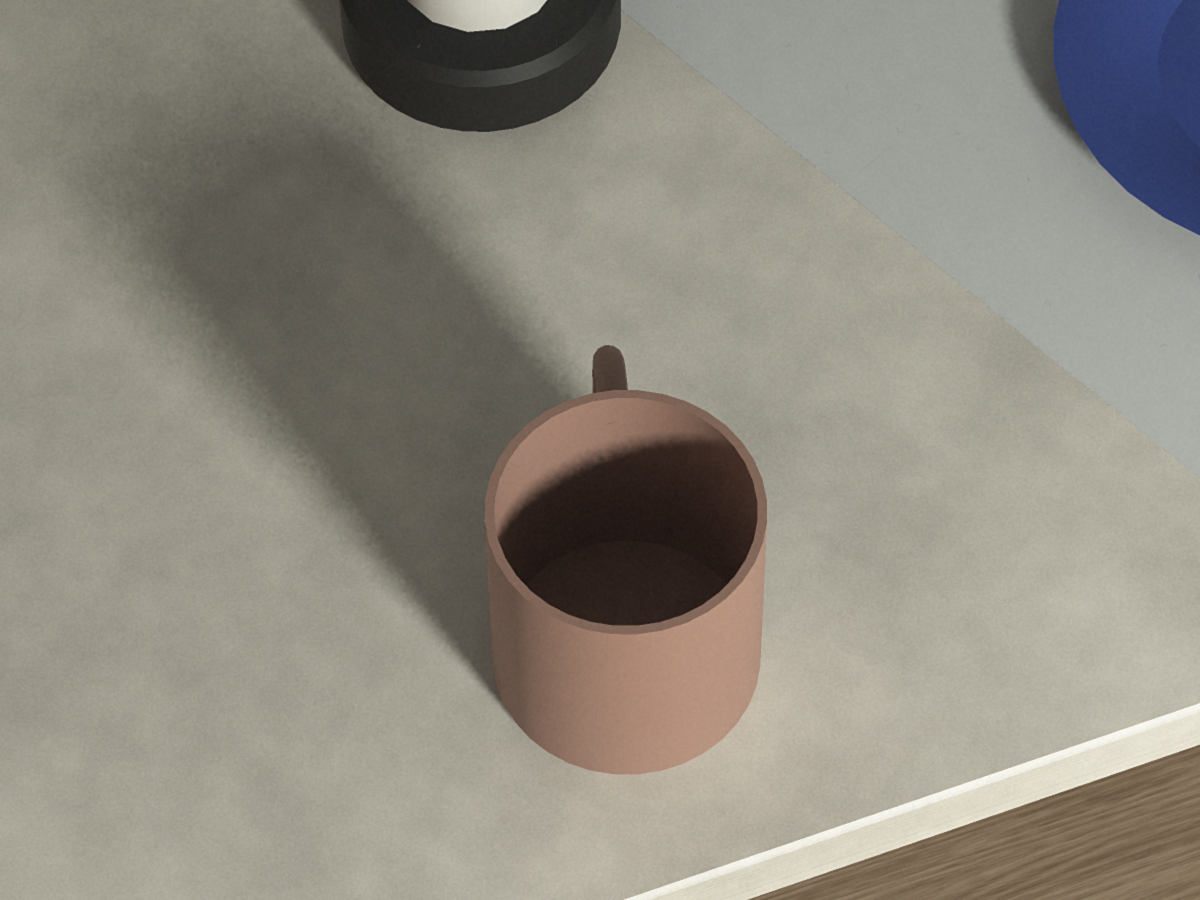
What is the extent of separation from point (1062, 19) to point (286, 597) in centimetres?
34.7

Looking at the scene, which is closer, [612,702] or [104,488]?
[612,702]

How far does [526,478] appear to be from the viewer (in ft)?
4.852

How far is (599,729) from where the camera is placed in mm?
1478

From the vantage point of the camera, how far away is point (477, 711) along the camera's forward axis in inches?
59.68

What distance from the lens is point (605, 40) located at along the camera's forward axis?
5.335ft

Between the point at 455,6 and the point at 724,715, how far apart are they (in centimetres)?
27.4

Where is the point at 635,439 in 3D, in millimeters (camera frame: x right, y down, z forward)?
(11, -3, 1487)

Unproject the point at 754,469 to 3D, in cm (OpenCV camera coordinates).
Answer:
(4.8, 0.6, 145.2)

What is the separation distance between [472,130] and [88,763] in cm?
27.2

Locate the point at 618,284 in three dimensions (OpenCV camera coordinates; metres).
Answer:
(0.006, -0.057, 1.600)

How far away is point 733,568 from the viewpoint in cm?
151.9

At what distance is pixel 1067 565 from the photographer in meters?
1.542

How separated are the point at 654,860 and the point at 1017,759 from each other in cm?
12.3

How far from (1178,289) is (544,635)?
289 millimetres

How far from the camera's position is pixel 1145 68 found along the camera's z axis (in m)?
1.636

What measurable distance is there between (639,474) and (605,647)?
0.093 meters

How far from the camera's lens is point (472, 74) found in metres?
1.603

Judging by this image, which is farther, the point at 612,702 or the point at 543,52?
the point at 543,52

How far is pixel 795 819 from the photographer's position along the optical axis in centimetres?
149.5
